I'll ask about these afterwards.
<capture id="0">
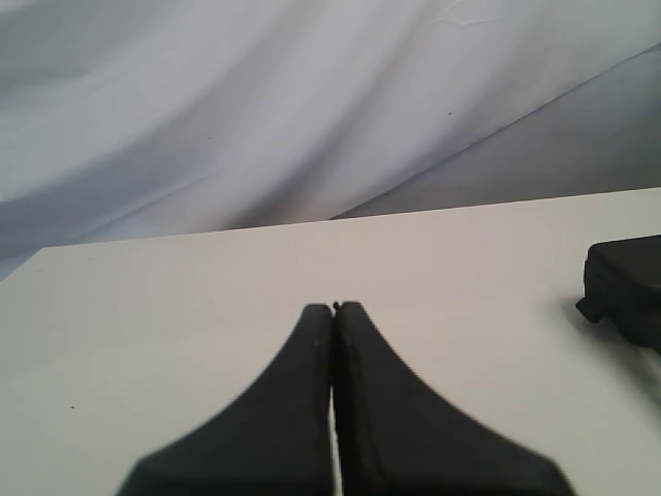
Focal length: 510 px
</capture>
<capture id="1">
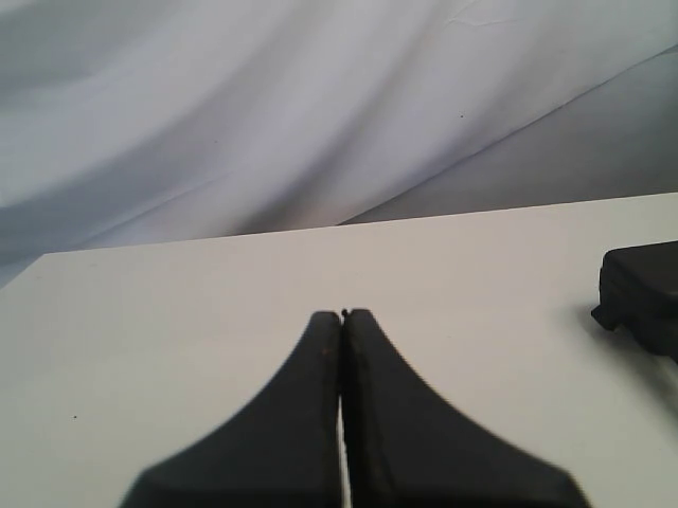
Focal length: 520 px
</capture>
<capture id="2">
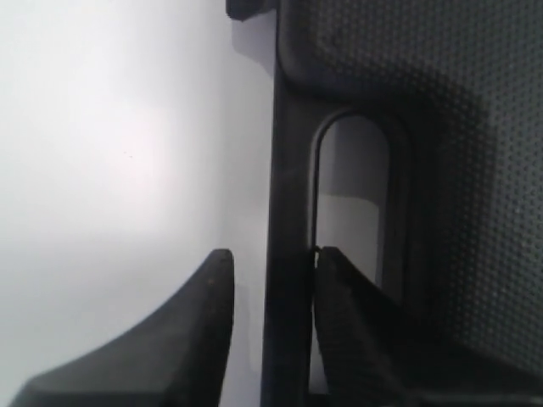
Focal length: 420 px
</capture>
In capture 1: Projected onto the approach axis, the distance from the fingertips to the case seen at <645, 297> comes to 0.255 m.
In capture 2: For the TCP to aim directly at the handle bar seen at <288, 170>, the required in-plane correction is 0.004 m right and 0.034 m up.
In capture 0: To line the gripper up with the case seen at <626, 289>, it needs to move 0.230 m right.
